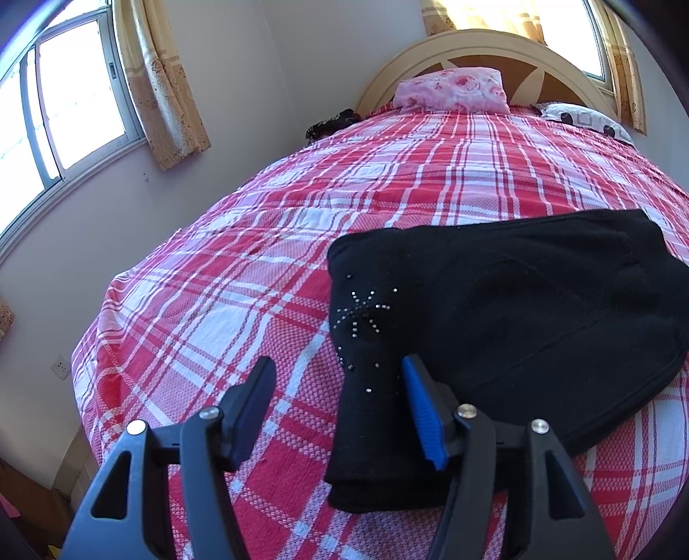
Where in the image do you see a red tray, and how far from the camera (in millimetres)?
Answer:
No red tray in this image.
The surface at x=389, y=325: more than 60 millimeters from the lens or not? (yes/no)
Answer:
Yes.
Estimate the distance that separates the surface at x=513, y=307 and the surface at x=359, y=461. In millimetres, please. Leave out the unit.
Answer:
100
